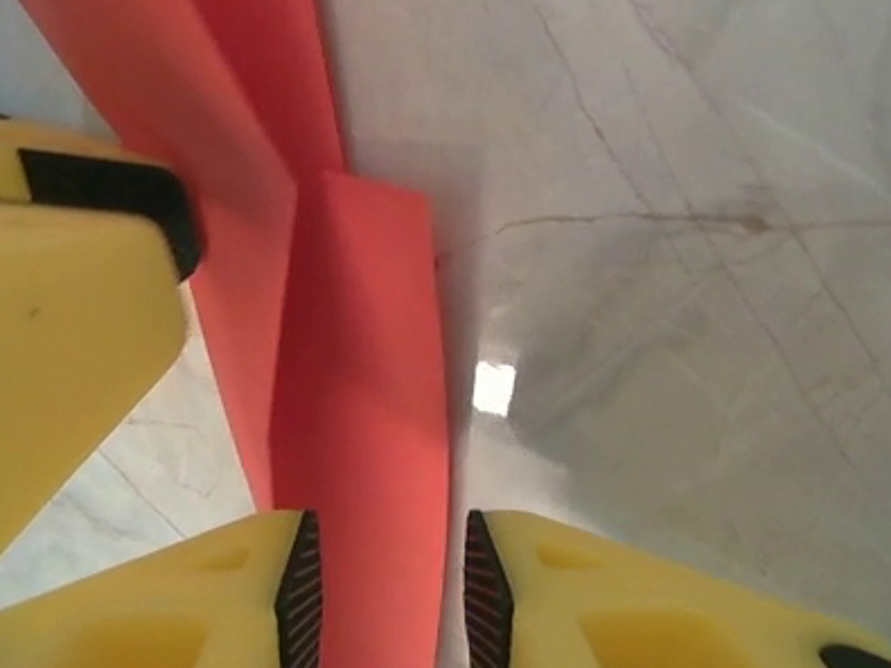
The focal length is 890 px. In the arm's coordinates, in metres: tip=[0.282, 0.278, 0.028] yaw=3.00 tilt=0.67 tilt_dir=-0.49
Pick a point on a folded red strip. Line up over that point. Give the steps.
Folded red strip: at (368, 398)
Spot straight below the gripper: (480, 480)
Gap right in the picture: about -0.015 m
Gap up in the picture: about 0.008 m
Picture right, in the arm's axes = (cos(yaw), sin(yaw)) = (cos(3.00), sin(3.00)) = (-0.990, 0.141)
Picture up, in the arm's axes = (-sin(yaw), cos(yaw)) = (-0.141, -0.990)
Move = gap right * picture right + gap up * picture up = -0.015 * (-0.990, 0.141) + 0.008 * (-0.141, -0.990) = (0.014, -0.010) m
Target = tip + move = (0.282, 0.278) + (0.014, -0.010) = (0.296, 0.268) m
Distance to move = sqrt(0.014^2 + (-0.010)^2) = 0.017 m
Lined up before moving (within 0.02 m)? 0.017 < 0.02, so yes
